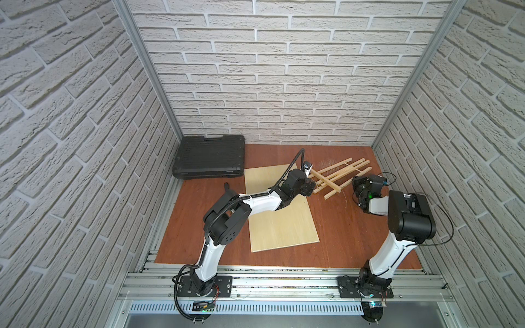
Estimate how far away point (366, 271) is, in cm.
68.2
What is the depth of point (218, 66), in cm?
89.3
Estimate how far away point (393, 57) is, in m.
0.863
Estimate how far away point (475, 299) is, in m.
0.657
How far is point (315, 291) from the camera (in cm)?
75.0
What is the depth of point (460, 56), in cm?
70.5
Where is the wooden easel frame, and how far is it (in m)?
(337, 176), 1.048 m
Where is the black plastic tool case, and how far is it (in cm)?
(198, 157), 107.3 cm
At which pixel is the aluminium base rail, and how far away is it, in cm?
(256, 281), 77.6 cm
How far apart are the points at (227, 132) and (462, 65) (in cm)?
106.7
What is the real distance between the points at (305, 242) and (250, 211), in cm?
45.0
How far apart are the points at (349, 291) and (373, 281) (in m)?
0.129
